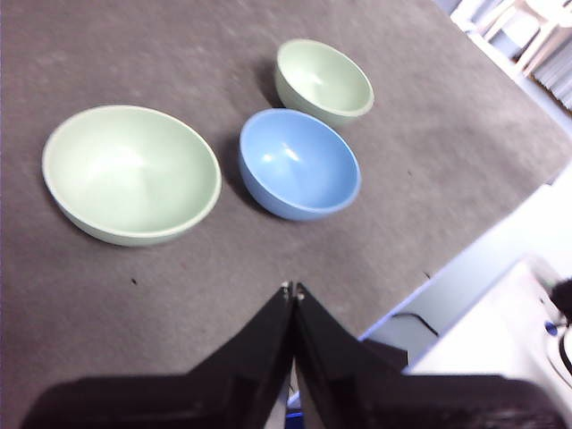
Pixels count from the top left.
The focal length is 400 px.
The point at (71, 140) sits 0.345 metres from the camera.
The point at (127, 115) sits 0.376 metres from the camera.
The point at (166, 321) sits 0.338 metres from the camera.
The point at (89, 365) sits 0.299 metres from the camera.
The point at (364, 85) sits 0.568 metres from the camera.
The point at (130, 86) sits 0.463 metres from the camera.
